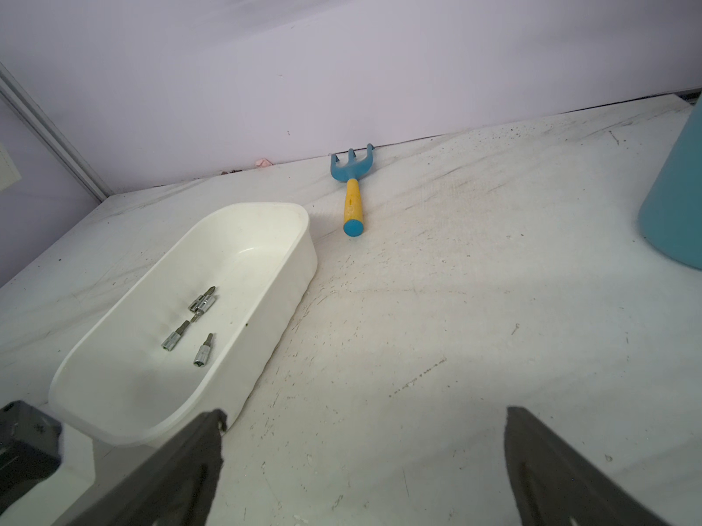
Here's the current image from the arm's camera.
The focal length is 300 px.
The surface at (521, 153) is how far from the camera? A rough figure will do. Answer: 401 mm.
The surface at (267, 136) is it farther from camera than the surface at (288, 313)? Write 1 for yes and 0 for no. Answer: 1
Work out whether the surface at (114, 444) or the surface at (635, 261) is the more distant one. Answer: The surface at (635, 261).
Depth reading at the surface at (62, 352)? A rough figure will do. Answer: 381 mm.
